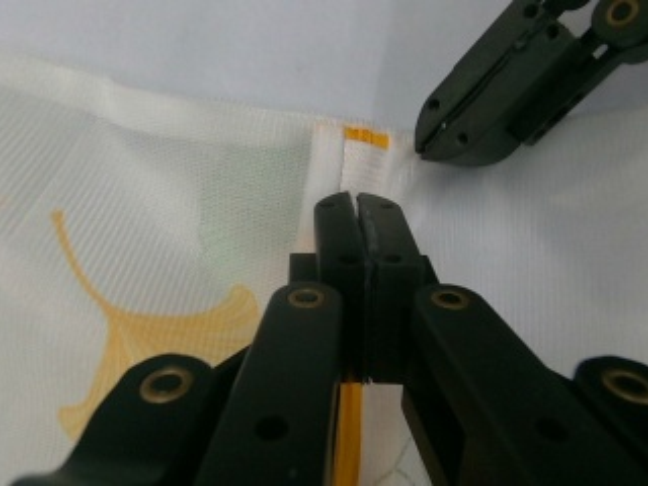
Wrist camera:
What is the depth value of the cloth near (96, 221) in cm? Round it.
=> The camera is 12 centimeters from the cloth near (96, 221).
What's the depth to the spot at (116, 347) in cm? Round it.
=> About 11 centimeters from the camera.
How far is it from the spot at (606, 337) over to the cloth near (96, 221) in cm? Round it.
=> About 14 centimeters.
